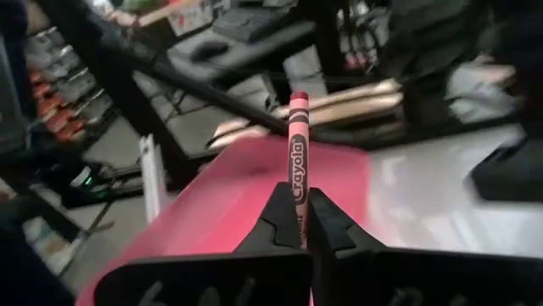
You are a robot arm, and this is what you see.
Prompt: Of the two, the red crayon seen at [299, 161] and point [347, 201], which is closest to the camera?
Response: the red crayon seen at [299, 161]

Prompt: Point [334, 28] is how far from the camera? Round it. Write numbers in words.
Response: sixty-nine centimetres

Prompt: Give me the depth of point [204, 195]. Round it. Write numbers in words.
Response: thirty-six centimetres

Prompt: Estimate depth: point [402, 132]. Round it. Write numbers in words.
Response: thirty-five centimetres

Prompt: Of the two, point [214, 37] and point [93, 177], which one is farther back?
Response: point [214, 37]

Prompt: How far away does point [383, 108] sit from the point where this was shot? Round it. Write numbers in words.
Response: forty centimetres

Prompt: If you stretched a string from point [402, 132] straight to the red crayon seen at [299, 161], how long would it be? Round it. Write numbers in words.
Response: twenty-nine centimetres

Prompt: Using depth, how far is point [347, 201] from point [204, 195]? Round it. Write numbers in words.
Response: eighteen centimetres

